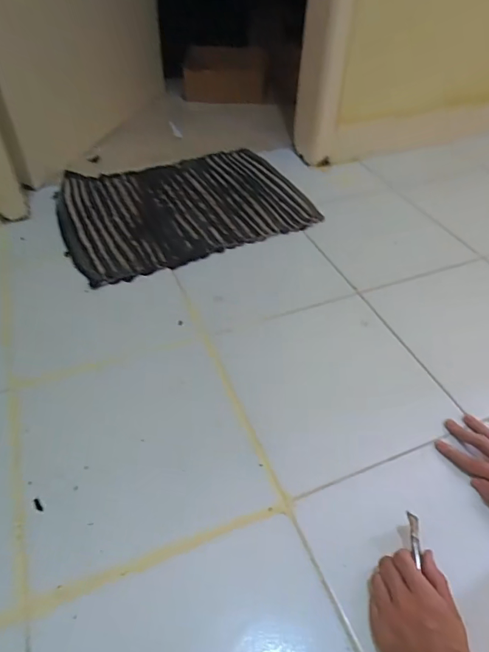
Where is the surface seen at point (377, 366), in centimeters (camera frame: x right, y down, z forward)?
(20.5, 6.2, 68.5)

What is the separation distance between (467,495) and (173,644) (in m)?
0.37

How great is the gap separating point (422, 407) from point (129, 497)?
1.372 feet

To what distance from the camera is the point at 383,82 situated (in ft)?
3.32

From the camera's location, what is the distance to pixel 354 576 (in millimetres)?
485

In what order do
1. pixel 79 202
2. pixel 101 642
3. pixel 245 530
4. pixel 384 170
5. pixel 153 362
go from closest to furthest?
1. pixel 101 642
2. pixel 245 530
3. pixel 153 362
4. pixel 79 202
5. pixel 384 170

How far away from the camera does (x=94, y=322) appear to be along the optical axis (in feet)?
2.41

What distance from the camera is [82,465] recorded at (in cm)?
56.0

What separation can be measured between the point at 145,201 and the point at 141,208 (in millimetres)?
36

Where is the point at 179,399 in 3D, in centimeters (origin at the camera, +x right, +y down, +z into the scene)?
(-9.3, 10.4, 63.1)

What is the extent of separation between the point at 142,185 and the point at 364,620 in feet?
3.14

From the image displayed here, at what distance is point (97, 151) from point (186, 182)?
0.25 metres

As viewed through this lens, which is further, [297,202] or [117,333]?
[297,202]

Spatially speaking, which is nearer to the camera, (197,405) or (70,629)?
(70,629)

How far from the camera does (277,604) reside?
470mm

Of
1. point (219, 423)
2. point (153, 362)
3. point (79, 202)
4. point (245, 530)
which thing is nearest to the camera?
point (245, 530)

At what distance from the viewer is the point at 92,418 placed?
0.61 meters

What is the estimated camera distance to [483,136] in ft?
4.28

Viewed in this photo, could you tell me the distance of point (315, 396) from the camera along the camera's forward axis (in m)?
0.66

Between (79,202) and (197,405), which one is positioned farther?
(79,202)

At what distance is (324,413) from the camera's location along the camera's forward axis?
653mm

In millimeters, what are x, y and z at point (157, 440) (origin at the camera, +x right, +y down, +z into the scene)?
(-115, 152, 588)

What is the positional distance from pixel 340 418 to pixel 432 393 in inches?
5.48
